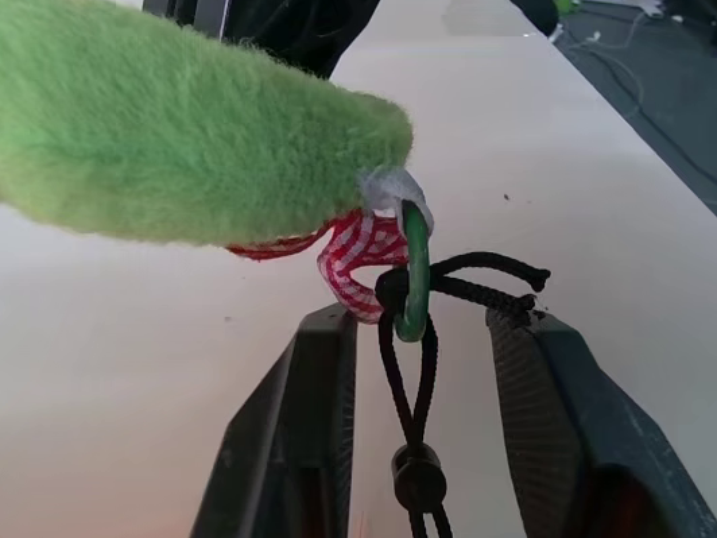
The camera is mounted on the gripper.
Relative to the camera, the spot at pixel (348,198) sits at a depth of 7 cm.
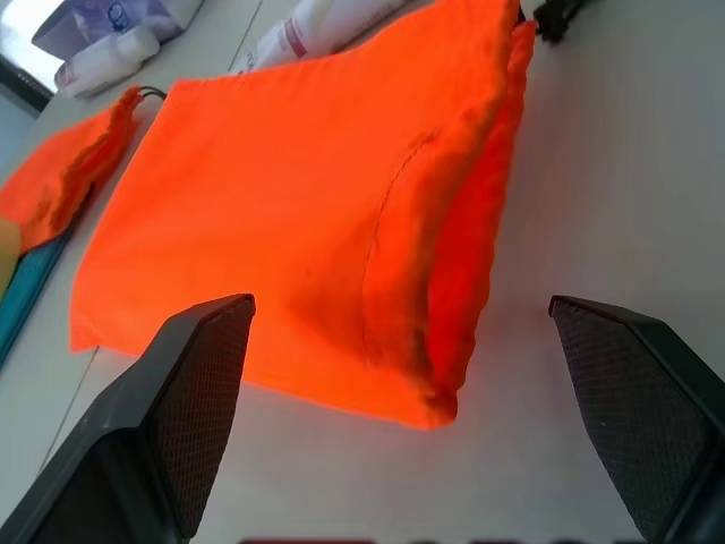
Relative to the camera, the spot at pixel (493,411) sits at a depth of 11 cm.
